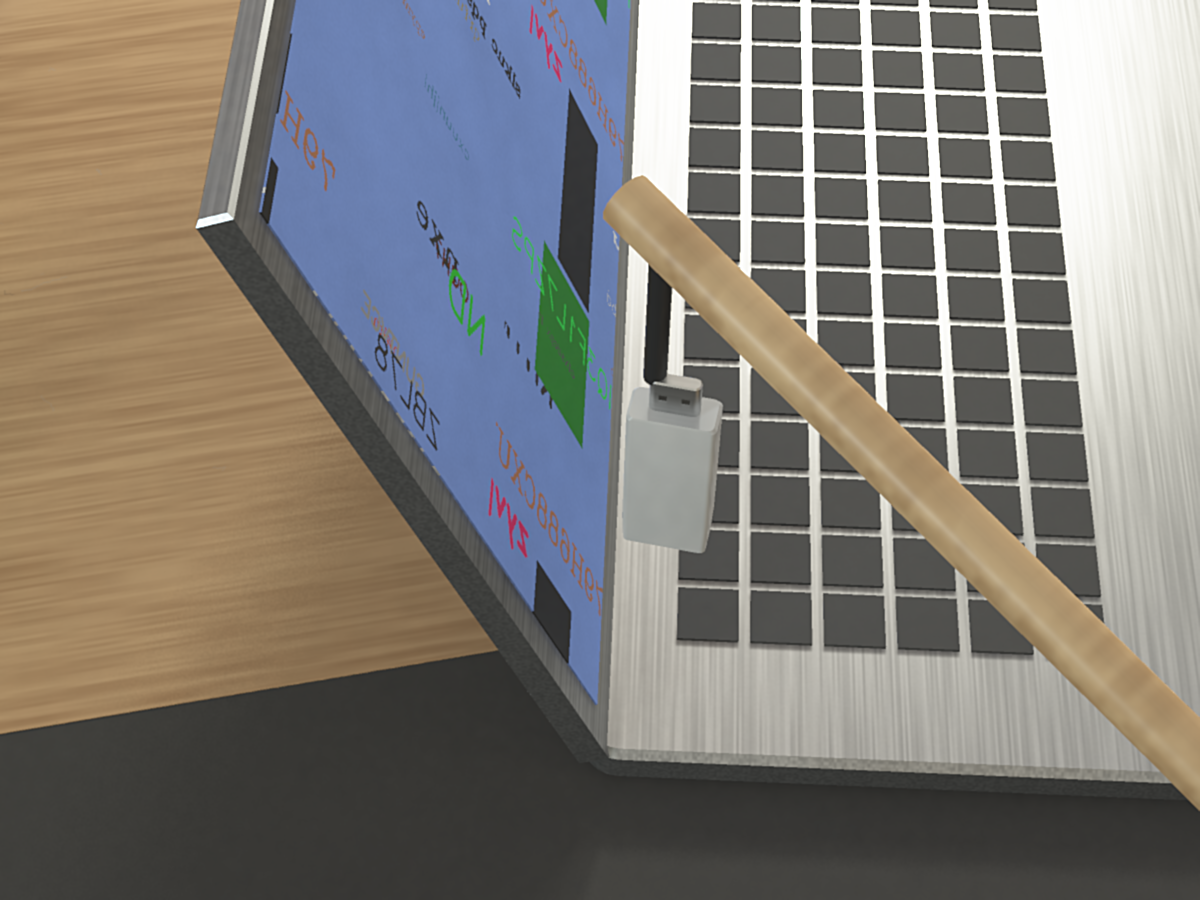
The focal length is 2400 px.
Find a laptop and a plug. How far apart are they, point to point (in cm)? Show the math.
Laptop: at (878, 225), depth ≈ 71.1 cm
Plug: at (670, 464), depth ≈ 38.2 cm
Difference in the image plane ≈ 9.9 cm
Depth difference = 71.1 - 38.2 = 32.9 cm
Total distance = sqrt(difference in the image plane^2 + depth difference^2) = sqrt(9.9^2 + 32.9^2) = 34.4 cm
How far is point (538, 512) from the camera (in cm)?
58.2
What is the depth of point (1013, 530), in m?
0.641
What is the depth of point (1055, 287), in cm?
69.5
